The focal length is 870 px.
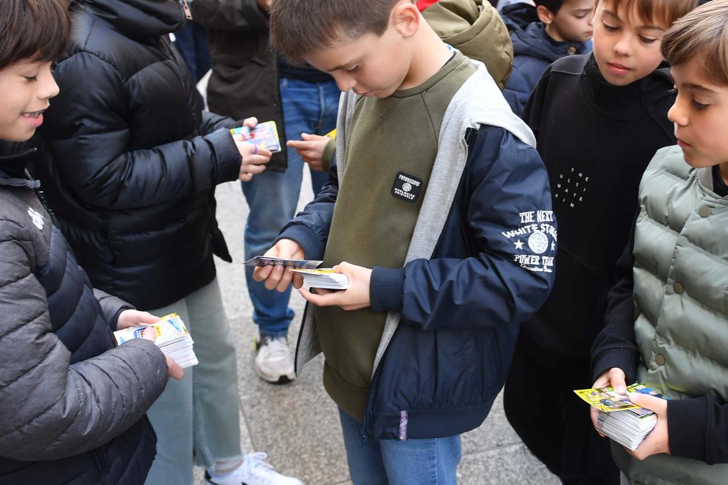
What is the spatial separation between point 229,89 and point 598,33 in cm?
192

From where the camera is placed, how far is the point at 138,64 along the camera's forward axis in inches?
93.5

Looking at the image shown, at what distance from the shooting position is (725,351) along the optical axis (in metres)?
1.65

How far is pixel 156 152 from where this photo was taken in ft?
7.99

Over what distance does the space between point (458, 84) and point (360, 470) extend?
1.03 metres

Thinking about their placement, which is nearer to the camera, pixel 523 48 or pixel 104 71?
pixel 104 71

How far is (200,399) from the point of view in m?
2.93

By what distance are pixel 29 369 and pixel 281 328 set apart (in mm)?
2215

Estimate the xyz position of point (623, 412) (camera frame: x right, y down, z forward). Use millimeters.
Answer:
(492, 324, 1629)

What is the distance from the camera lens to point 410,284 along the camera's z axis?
182cm

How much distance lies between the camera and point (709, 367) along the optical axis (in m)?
1.70

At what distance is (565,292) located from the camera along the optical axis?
2.30 m

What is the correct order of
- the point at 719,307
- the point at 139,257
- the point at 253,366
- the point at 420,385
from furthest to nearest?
the point at 253,366, the point at 139,257, the point at 420,385, the point at 719,307

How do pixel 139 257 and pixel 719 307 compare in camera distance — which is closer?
pixel 719 307

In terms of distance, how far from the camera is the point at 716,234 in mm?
1655

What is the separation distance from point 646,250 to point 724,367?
0.30 meters

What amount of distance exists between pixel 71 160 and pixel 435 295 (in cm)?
106

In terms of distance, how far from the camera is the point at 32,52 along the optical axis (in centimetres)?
170

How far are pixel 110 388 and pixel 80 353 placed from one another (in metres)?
0.14

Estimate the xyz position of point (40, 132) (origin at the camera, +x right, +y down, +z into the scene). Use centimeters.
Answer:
(-82, -29, 235)

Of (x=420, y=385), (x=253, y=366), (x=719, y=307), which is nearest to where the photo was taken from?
(x=719, y=307)

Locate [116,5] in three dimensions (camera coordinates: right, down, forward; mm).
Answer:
(-632, -615, 2330)

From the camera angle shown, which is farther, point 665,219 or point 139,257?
point 139,257
